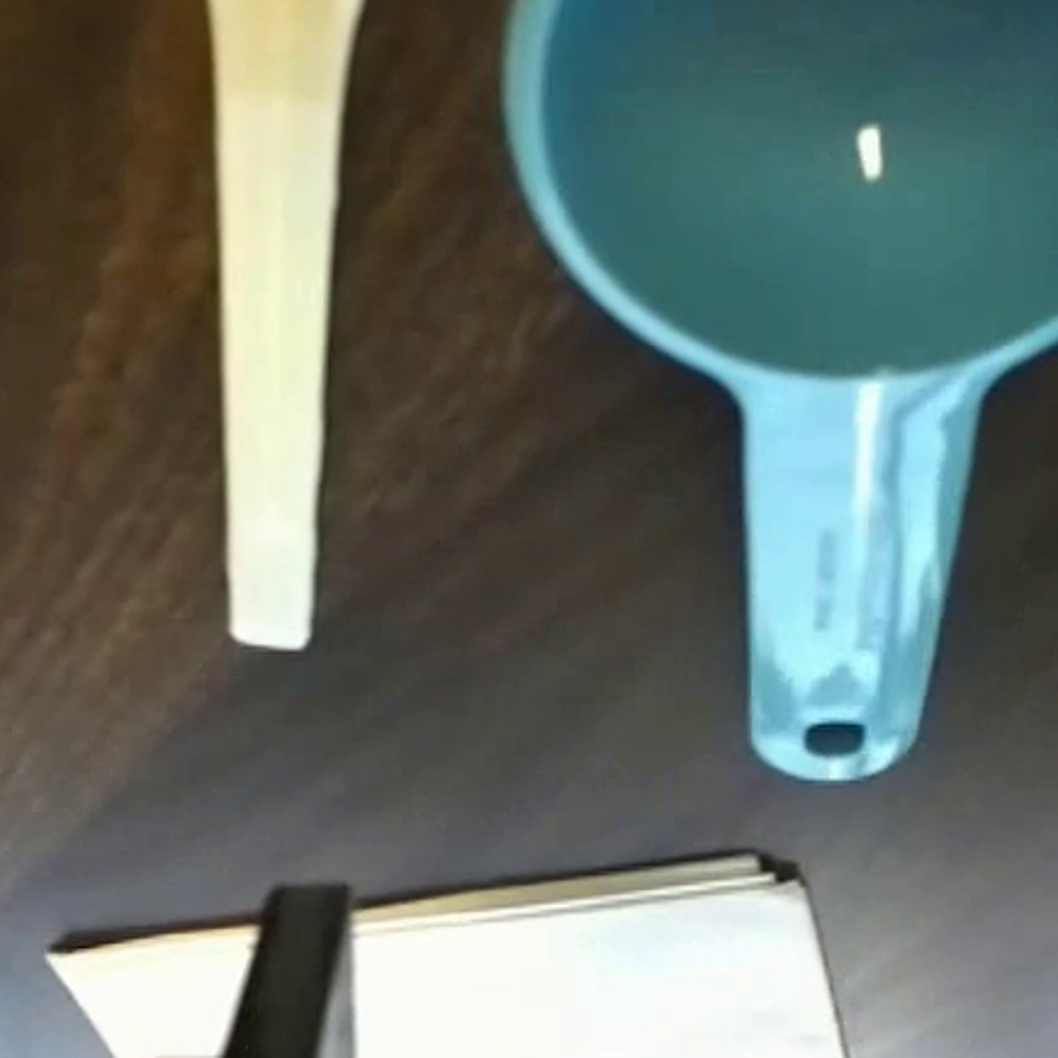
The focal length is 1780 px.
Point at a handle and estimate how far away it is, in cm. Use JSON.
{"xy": [862, 446], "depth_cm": 18.2}
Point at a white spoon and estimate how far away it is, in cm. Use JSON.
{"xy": [278, 52], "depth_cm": 17.2}
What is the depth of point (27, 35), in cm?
18.4
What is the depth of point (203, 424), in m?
0.218
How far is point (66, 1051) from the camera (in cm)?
32.1
